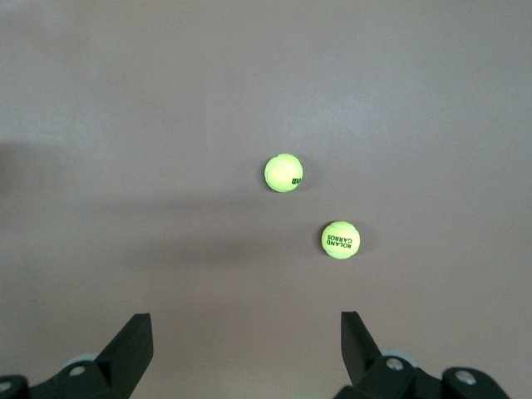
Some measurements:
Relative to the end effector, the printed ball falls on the right.
